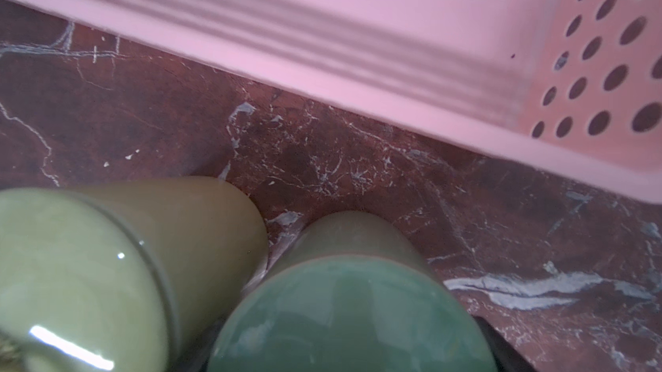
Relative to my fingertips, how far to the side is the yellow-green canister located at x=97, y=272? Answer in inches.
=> 2.6 to the left
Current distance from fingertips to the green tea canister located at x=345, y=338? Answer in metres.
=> 0.034
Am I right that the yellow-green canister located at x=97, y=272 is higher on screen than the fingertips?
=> yes
